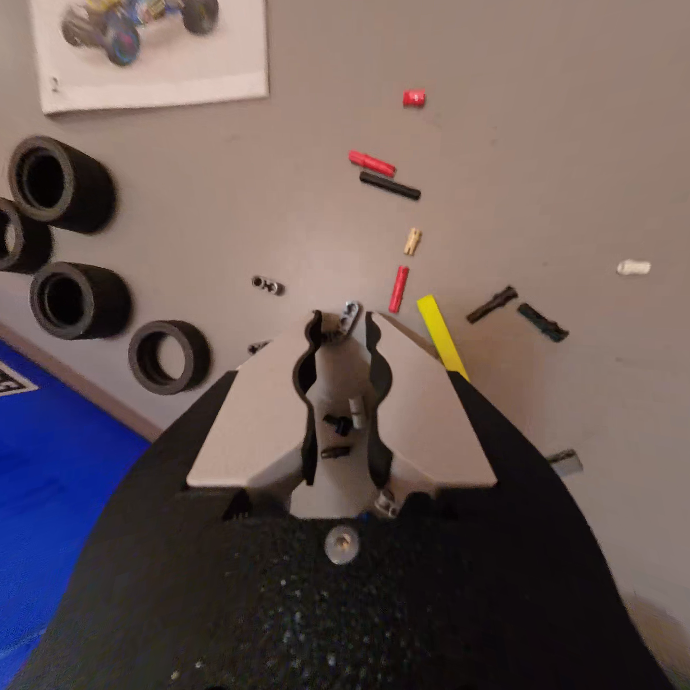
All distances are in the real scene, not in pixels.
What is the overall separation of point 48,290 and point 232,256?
0.104 meters

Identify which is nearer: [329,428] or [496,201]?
[496,201]

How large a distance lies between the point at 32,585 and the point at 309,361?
0.388ft

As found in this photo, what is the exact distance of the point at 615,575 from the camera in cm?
14.9

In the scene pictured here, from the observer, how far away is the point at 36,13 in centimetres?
15.8

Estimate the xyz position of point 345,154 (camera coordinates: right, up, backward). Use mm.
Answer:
(0, 97, -147)

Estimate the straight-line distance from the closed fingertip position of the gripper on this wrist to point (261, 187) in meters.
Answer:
0.084

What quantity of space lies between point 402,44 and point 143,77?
13.7cm

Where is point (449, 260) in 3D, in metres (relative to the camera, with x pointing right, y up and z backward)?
(0.053, 0.042, -0.146)

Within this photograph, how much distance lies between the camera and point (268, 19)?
14.5 cm

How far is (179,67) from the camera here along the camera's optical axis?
0.500 ft

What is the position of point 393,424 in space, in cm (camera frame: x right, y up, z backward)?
(1.3, -2.1, -7.7)

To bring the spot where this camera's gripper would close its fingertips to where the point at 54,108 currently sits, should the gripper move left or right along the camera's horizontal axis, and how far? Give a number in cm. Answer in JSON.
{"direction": "left", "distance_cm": 16.4}

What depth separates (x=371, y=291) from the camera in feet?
0.505

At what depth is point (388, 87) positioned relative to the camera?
141 mm

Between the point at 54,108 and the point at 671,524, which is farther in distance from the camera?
the point at 54,108

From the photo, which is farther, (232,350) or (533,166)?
(232,350)

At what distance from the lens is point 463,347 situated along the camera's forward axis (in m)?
0.150

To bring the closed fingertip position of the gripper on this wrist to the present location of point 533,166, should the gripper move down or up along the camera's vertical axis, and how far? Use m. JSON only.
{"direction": "up", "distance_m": 0.069}

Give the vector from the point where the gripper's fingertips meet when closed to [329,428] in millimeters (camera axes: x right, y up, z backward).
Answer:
(-9, -62, -13)

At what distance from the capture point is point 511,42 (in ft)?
0.427

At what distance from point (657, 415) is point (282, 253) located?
203mm

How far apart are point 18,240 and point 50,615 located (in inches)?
7.44

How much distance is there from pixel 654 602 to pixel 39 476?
303mm

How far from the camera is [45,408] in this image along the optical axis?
0.164m
